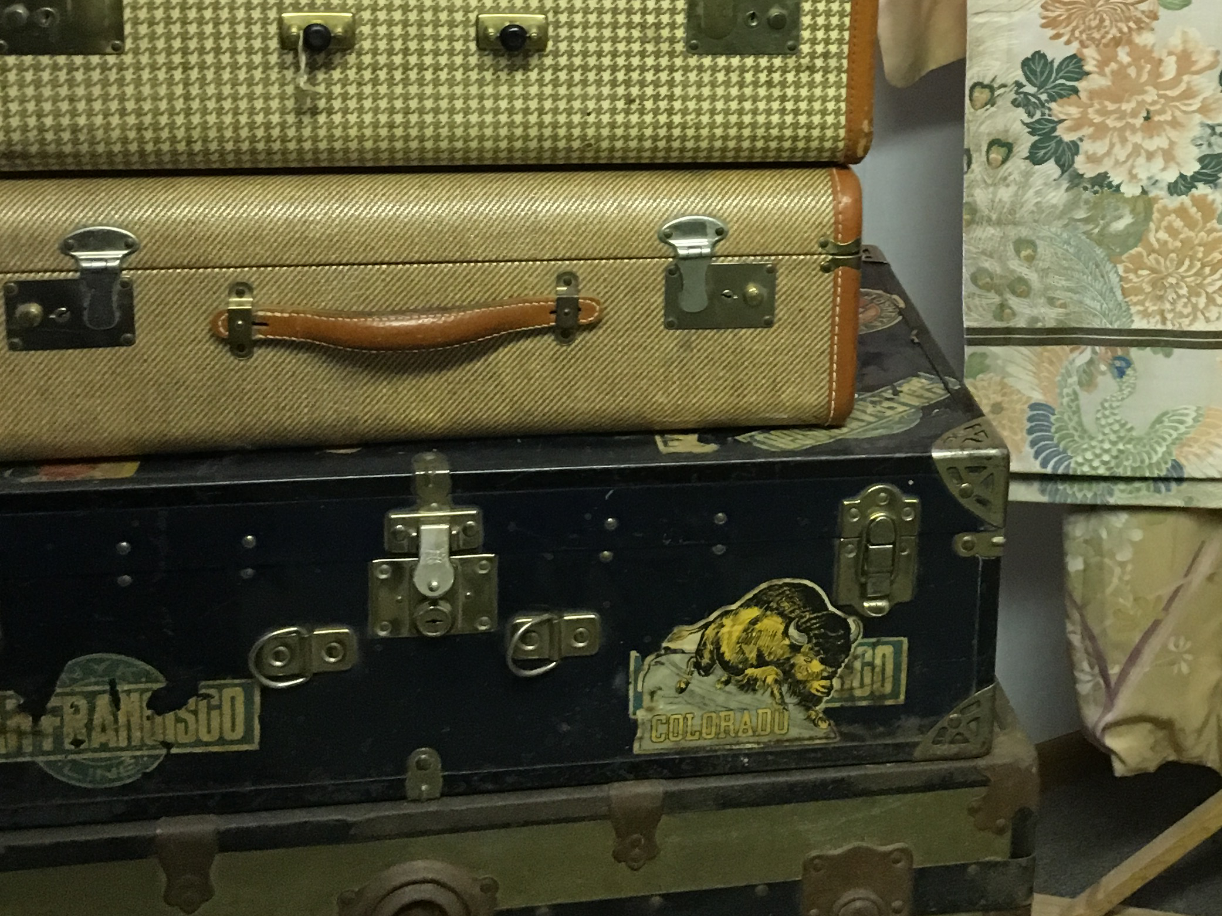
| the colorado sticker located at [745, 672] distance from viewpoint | 1.889 meters. |
